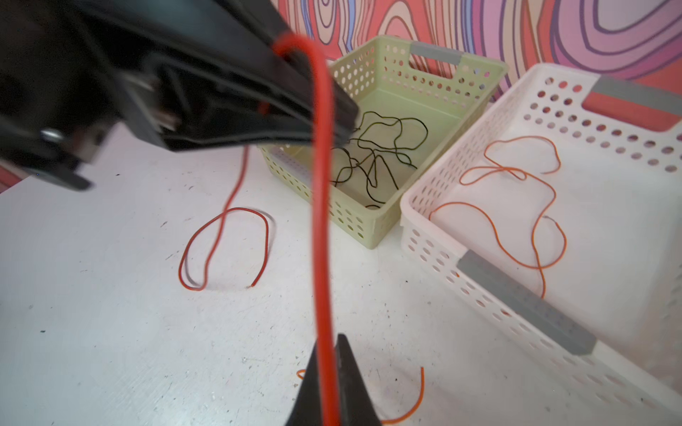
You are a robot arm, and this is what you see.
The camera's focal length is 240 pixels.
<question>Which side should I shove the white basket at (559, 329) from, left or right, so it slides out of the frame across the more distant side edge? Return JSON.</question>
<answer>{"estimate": "right"}</answer>
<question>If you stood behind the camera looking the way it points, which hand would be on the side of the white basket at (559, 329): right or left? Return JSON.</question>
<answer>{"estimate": "right"}</answer>
